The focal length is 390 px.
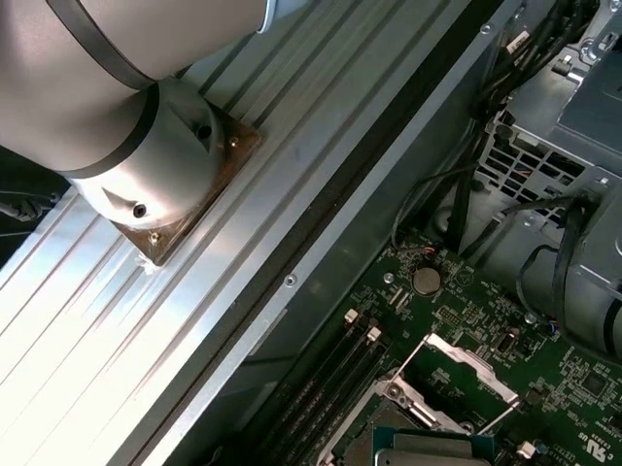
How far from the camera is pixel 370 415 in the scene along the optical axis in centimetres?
20.2

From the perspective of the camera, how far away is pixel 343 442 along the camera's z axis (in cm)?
20.3

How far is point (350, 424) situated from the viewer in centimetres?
20.3

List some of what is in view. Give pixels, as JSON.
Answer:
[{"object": "cpu cover", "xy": [472, 361]}]
